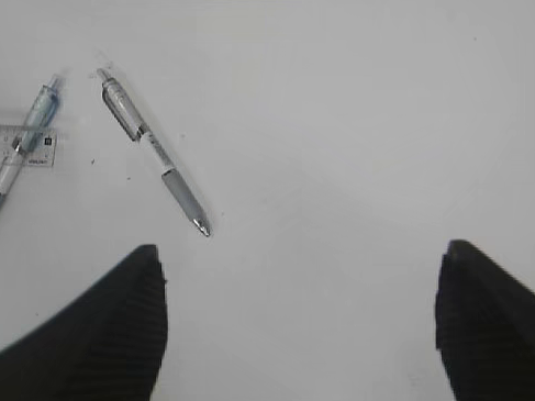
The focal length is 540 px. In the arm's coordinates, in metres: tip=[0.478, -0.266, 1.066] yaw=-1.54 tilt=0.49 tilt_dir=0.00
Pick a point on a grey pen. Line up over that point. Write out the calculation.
Grey pen: at (154, 155)
Going straight down, the gripper lands at: (285, 202)
Gap right in the image: about -0.097 m
Gap up in the image: about 0.035 m
Image right, in the arm's axes = (cos(yaw), sin(yaw)) = (cos(-1.54), sin(-1.54)) = (0.031, -1.000)
Image up, in the arm's axes = (-sin(yaw), cos(yaw)) = (1.000, 0.031)
Move = gap right * image right + gap up * image up = -0.097 * (0.031, -1.000) + 0.035 * (1.000, 0.031) = (0.032, 0.098) m
Goal = tip + move = (0.478, -0.266) + (0.032, 0.098) = (0.510, -0.168) m
Length of the move = sqrt(0.032^2 + 0.098^2) = 0.103 m
Lined up before the move (within 0.02 m)? 0.103 >= 0.02, so no
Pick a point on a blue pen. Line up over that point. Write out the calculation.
Blue pen: at (6, 178)
Going straight down, the gripper lands at: (285, 202)
Gap right in the image: about -0.203 m
Gap up in the image: about 0.018 m
Image right, in the arm's axes = (cos(yaw), sin(yaw)) = (cos(-1.54), sin(-1.54)) = (0.031, -1.000)
Image up, in the arm's axes = (-sin(yaw), cos(yaw)) = (1.000, 0.031)
Move = gap right * image right + gap up * image up = -0.203 * (0.031, -1.000) + 0.018 * (1.000, 0.031) = (0.012, 0.204) m
Goal = tip + move = (0.478, -0.266) + (0.012, 0.204) = (0.490, -0.062) m
Length of the move = sqrt(0.012^2 + 0.204^2) = 0.204 m
Lined up before the move (within 0.02 m)? 0.204 >= 0.02, so no
